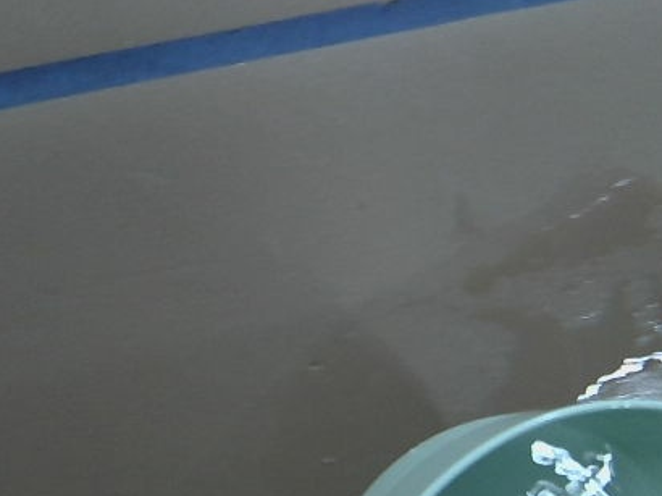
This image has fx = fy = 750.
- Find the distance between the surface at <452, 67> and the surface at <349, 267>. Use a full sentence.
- Between the surface at <452, 67> and the surface at <349, 267>, the distance is 6.7cm.
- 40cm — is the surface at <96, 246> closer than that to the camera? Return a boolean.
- true
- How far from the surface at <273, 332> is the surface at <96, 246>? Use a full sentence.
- The 3D distance between the surface at <96, 246> and the surface at <273, 332> comes to 5.6cm.
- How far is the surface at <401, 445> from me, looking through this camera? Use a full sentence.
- As far as I can tell, the surface at <401, 445> is 22.5cm from the camera.
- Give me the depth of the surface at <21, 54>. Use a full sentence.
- The surface at <21, 54> is at a depth of 20.0cm.
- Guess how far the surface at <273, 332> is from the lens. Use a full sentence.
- The surface at <273, 332> appears at a camera distance of 21.6cm.
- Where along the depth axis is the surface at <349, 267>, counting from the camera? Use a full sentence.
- From where the picture was taken, the surface at <349, 267> is about 22.2cm away.
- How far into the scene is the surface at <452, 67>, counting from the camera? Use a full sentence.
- The distance from the camera to the surface at <452, 67> is 23.0cm.
